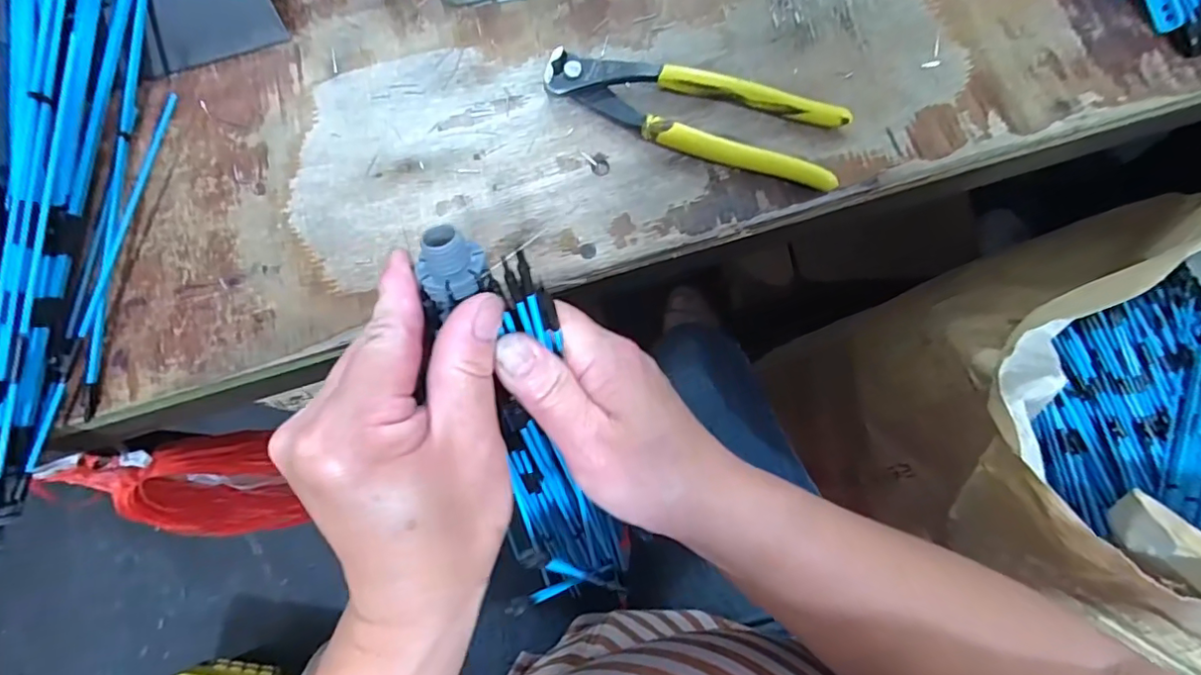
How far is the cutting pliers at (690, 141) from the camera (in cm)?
30.3
